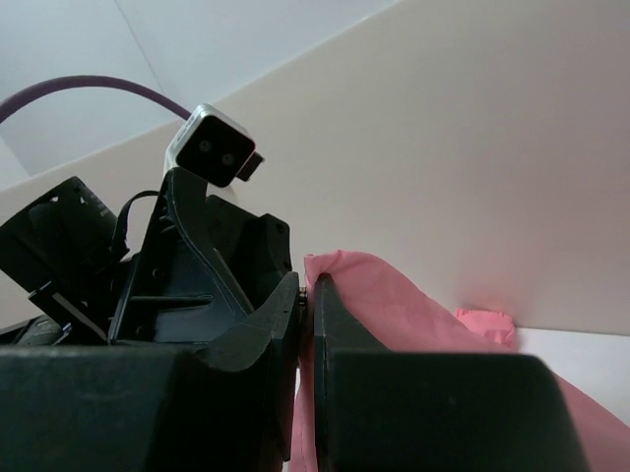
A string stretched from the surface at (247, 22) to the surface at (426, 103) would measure 0.355m.
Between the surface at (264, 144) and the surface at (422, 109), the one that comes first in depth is the surface at (422, 109).
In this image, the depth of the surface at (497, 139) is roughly 0.511m.
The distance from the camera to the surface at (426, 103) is 0.540m.
